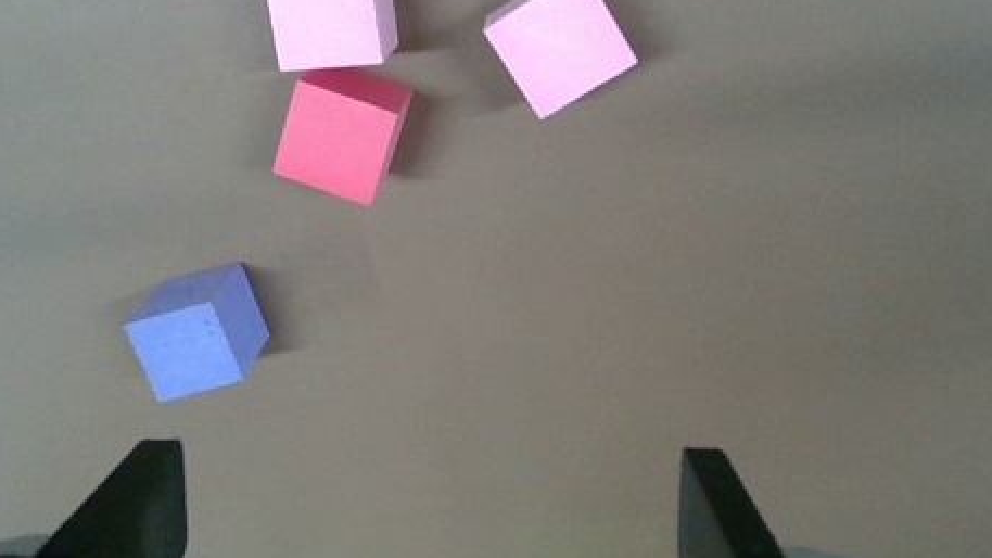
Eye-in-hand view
Q: The purple-blue block at (198, 335) vs. the pale pink block at (333, 16) — which is nearer the gripper? Tell me briefly.
A: The pale pink block is closer.
